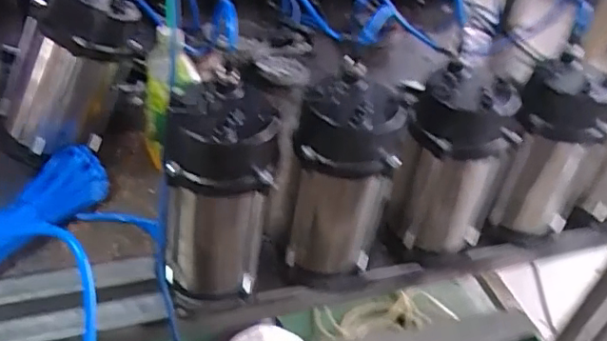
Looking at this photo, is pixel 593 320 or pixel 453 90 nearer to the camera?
pixel 453 90

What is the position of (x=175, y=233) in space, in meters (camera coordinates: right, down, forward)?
(-0.145, 0.072, 0.638)

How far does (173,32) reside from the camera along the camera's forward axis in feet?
2.496

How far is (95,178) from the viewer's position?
2.597ft

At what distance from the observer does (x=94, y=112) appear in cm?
87.1

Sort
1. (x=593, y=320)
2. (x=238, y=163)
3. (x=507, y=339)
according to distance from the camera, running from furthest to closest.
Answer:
(x=593, y=320), (x=507, y=339), (x=238, y=163)

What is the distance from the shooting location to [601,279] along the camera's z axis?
1151 millimetres

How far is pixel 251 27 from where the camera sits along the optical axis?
1.147 m

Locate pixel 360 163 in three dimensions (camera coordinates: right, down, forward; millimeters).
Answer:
(61, -8, 602)

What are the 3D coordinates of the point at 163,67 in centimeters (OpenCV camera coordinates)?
(-20.4, -15.0, 81.9)

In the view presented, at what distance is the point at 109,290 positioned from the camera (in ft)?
2.286

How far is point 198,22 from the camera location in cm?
116.2

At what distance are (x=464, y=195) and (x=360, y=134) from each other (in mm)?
202

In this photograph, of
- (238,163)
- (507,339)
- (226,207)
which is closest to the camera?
(238,163)

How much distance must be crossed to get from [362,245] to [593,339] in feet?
2.581

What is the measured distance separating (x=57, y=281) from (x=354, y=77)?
0.435 metres

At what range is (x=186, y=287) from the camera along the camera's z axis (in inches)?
27.22

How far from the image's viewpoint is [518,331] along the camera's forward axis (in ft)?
2.321

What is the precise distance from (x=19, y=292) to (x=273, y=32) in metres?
0.710

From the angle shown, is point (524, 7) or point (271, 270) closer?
point (271, 270)

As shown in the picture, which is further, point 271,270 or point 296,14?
point 296,14

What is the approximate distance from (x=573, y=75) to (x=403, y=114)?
261 millimetres

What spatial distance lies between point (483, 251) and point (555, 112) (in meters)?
0.221
